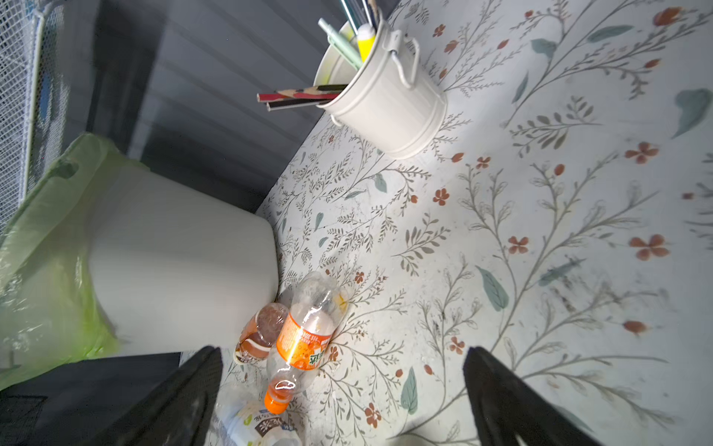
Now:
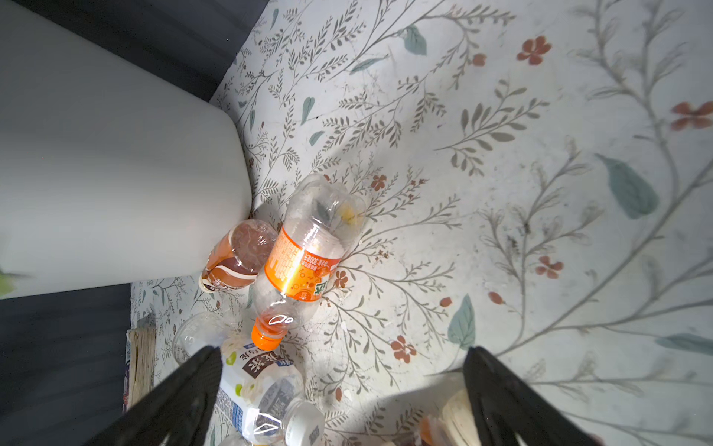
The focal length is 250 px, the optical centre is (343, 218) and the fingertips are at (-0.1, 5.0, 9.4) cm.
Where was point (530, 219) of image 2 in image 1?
[445, 308]
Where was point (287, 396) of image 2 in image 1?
out of view
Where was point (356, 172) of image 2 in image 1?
[346, 268]
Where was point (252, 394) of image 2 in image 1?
out of view
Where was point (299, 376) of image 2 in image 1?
[298, 441]
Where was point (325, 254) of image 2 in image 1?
[321, 332]
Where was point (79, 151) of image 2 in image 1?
[172, 258]
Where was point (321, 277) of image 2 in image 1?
[314, 349]
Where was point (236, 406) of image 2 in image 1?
out of view
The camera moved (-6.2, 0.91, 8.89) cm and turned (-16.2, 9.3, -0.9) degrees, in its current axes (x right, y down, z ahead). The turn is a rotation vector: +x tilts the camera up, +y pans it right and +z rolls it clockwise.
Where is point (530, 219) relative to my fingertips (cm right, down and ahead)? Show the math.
Match in image 1: (445, 308)
Lens distortion: small
Without the rotation = (445, 308) rotated by (16.2, -9.3, 0.9) degrees = (395, 232)
Disparity in x = 395 - 530 = -135 px
Pixels from centre = 395 - 343 = 52 px
Depth = (focal length · move right - pixels from centre · move ahead) / disparity = (250 · (-6.2) - 52 · 8.89) / (-135) = (-1550 - 462.28) / (-135) = -2012.28 / (-135) = 14.9 cm
Right of the camera = (x - centre x) · depth / focal length = (530 - 343) · 14.9 / 250 = 11.1 cm
Down from the camera = (y - centre y) · depth / focal length = (219 - 218) · 14.9 / 250 = 0.1 cm
From the fingertips = (right, down, depth) - fingertips = (11.1, 0.1, 14.9) - (-0.1, 5.0, 9.4) = (11.2, -4.9, 5.5) cm
Would closing now pinch that exact spot? no
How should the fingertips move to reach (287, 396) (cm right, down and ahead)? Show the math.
Match in image 1: out of view, so can't triangulate
Depth ≈ 21.5 cm
Right of the camera ≈ -4.8 cm
Down from the camera ≈ 14.3 cm
From the fingertips = (right, down, depth) - fingertips = (-4.8, 14.3, 21.5) - (-0.1, 5.0, 9.4) = (-4.7, 9.3, 12.1) cm
Would closing now pinch that exact spot? no
